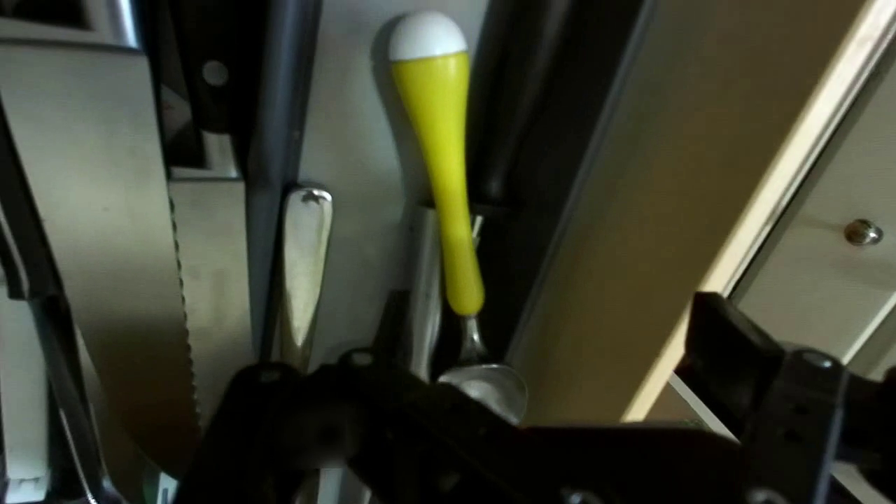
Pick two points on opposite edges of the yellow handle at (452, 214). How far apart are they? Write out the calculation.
True size ≈ 10.0 cm
Opposite edges: (429, 57), (467, 315)
Size in pixels = √((467 - 429)² + (315 - 57)²) = 261 px
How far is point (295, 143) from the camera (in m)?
0.186
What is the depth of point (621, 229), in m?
0.206
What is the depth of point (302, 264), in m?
0.214
